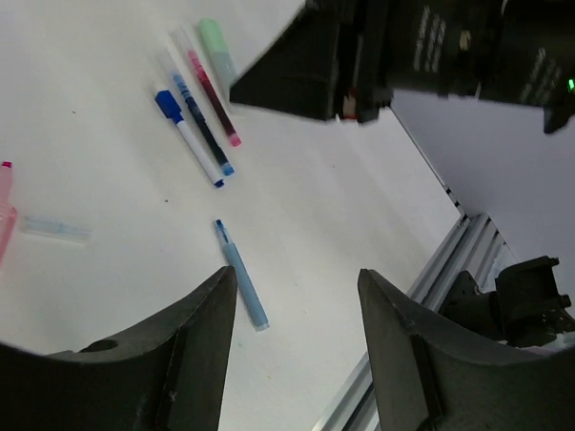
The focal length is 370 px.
Which direction, left or right, aligns the end effector with the white pen at (164, 97)? Answer in JSON.
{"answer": "left"}
is it lined up with the mint green cap at (211, 30) within 5 cm or not
Answer in JSON.
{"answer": false}
Distance from the jaw tips to the white pen at (164, 97) along the approach axis in centimeters? Round it. Answer in JSON.
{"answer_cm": 24}
Along the approach direction, how far must the gripper still advance to reach the red pen at (181, 37) in centimeters? Round it. Answer in JSON.
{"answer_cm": 34}
How far does the arm still need to advance before the fingertips are even with the mint green cap at (211, 30) in centimeters? Round it. Answer in JSON.
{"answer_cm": 36}
How far should you strafe to line up with the light blue pen at (230, 250) in centimeters? Round it. Answer in JSON. Positive means right.
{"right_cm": -7}
What's the horizontal offset of the red pen at (181, 37) from the tool tip in this view in centimeters? Round it. Answer in JSON. Positive means right.
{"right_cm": -14}
